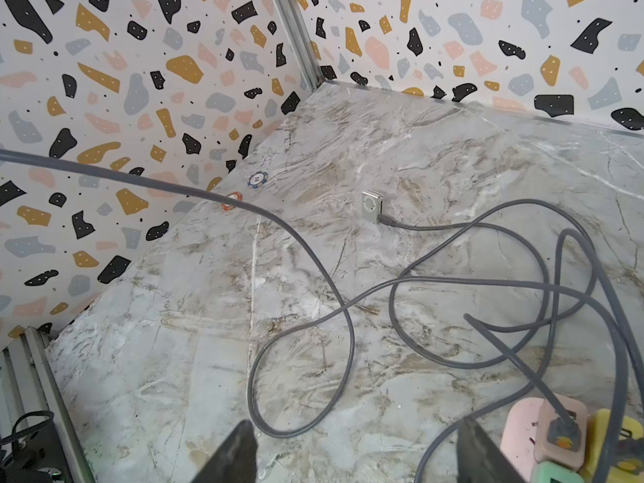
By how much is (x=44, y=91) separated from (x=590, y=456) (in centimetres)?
75.4

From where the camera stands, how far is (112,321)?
56.0 centimetres

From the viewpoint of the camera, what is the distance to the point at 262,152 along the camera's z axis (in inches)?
27.42

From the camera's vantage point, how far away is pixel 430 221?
17.47 inches

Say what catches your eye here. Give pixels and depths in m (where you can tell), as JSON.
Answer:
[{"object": "grey cable", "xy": [119, 177]}, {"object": "pink power strip", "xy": [519, 430], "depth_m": 0.252}]

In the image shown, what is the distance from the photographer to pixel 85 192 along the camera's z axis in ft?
2.022

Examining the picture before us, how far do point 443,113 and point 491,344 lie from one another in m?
0.390

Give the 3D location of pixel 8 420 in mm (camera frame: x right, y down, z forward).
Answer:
(-433, 233, 512)

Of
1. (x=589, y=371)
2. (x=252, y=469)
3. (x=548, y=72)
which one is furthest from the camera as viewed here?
(x=548, y=72)

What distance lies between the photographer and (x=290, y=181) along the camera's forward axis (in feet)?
1.990

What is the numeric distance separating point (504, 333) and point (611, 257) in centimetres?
14.2

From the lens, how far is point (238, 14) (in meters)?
0.676

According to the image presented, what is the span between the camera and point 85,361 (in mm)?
530

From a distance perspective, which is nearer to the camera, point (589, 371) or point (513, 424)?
point (513, 424)

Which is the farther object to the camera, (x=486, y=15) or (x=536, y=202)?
(x=486, y=15)

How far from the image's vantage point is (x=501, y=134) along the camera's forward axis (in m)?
0.488

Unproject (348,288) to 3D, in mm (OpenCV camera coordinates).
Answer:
(36, 57, 429)

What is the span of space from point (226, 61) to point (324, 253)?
45.1cm
